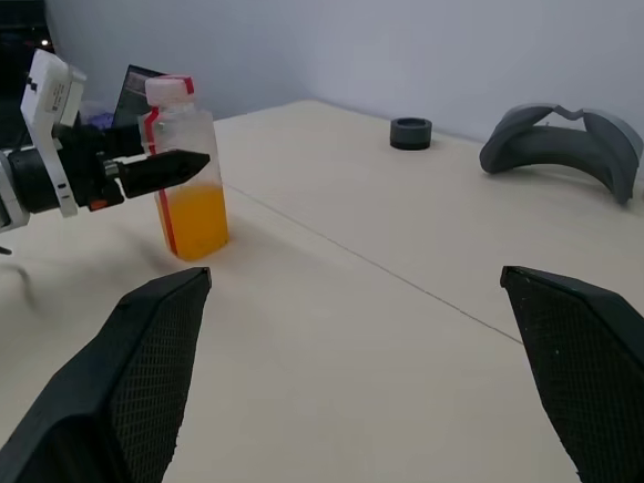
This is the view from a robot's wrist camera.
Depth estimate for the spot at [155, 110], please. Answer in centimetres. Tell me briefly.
34.1 cm.

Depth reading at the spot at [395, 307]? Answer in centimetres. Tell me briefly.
34.4 cm or so.

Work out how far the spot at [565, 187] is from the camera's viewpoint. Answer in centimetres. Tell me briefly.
It's 52.2 cm away.

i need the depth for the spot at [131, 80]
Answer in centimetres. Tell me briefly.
I'd say 85.2 cm.

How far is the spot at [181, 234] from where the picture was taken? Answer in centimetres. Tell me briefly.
Looks like 38.9 cm.

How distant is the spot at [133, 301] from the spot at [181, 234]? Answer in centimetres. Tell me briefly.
Looks like 32.8 cm.

